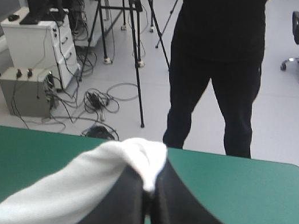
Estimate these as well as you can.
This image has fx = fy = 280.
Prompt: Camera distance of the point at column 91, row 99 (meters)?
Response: 2.366 m

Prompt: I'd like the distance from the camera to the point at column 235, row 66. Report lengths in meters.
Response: 1.123 m

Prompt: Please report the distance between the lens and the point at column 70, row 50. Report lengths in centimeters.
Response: 254.3 cm

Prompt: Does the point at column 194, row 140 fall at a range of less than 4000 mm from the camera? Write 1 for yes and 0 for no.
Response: 1

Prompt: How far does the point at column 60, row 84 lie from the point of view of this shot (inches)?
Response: 96.9 in

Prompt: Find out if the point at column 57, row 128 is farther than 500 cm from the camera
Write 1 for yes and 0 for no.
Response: 0

